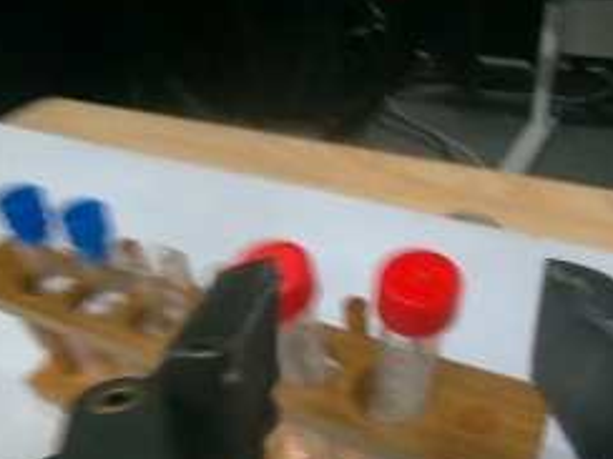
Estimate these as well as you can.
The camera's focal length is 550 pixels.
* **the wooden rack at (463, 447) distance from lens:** 14.7 centimeters
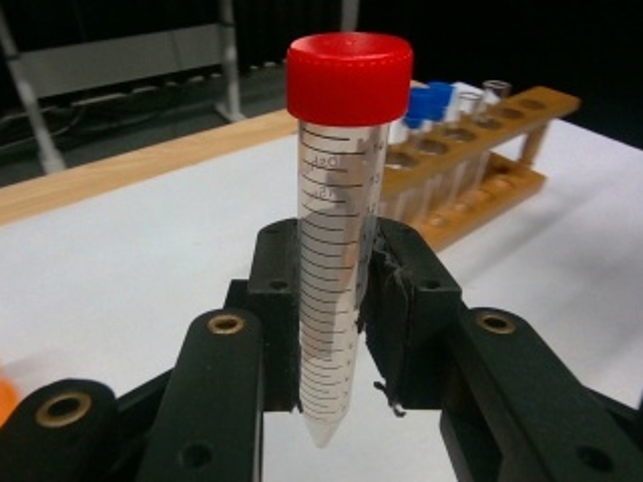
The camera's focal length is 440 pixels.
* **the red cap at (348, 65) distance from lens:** 5.9 centimeters
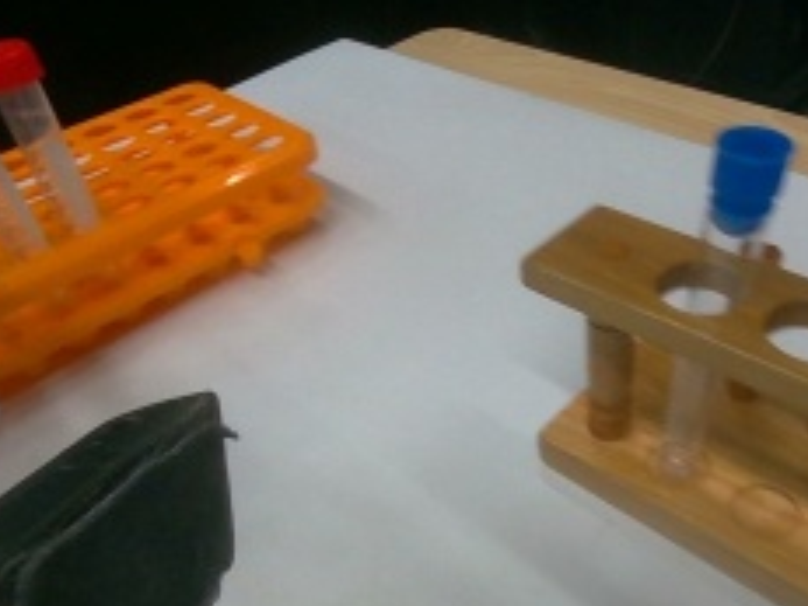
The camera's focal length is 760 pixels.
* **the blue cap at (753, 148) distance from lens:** 15.8 centimeters
